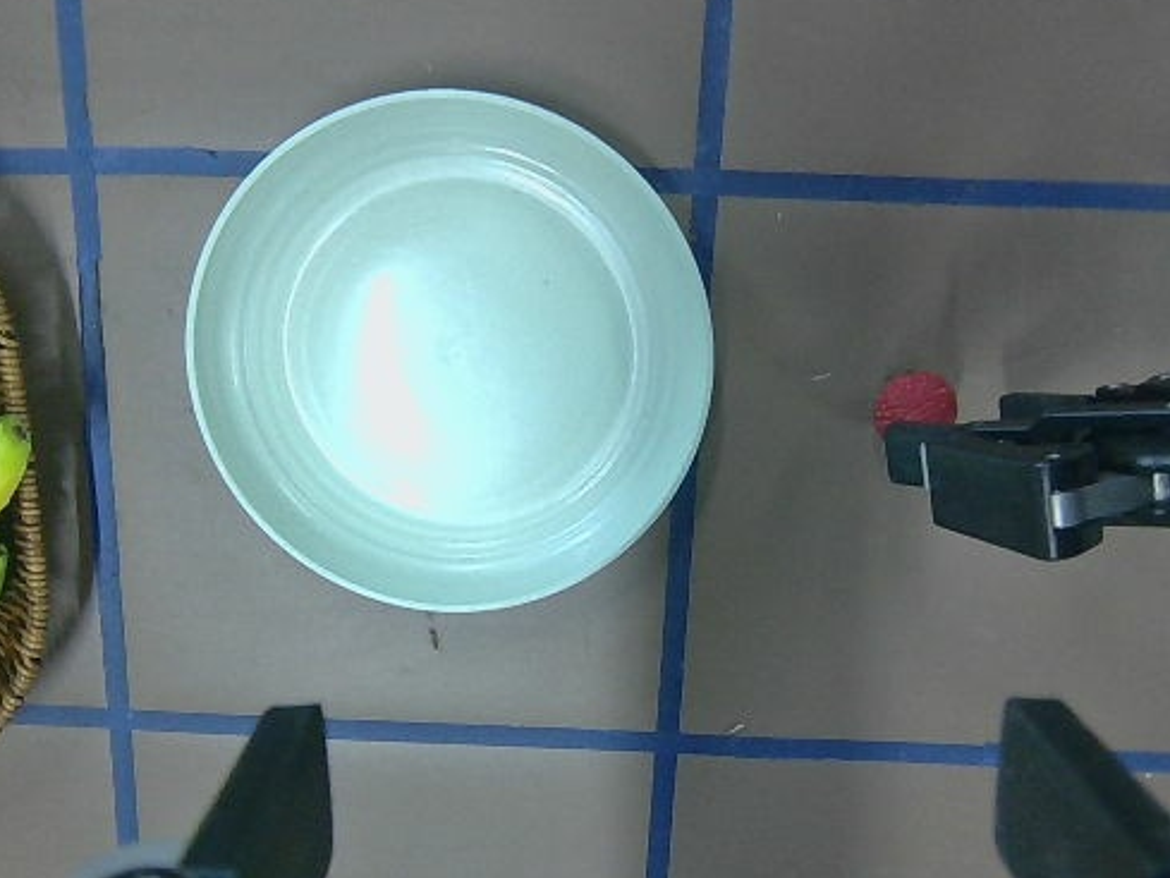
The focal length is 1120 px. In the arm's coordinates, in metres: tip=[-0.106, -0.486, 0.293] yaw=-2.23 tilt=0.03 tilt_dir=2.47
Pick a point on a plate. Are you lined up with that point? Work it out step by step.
Plate: pixel (448, 324)
Going straight down, the gripper lands at: (627, 386)
Error right in the picture ≈ -0.069 m
Error up in the picture ≈ 0.026 m
Picture right, in the arm's axes = (cos(yaw), sin(yaw)) = (cos(-2.23), sin(-2.23)) = (-0.612, -0.790)
Picture up, in the arm's axes = (-sin(yaw), cos(yaw)) = (0.790, -0.612)
Move = error right × picture right + error up × picture up = -0.069 × (-0.612, -0.790) + 0.026 × (0.790, -0.612) = (0.063, 0.039) m
New position = tip + move = (-0.106, -0.486) + (0.063, 0.039) = (-0.043, -0.447) m
Distance to move = √(0.063² + 0.039²) = 0.074 m
Lined up (within 0.02 m)? 0.074 ≥ 0.02, so no
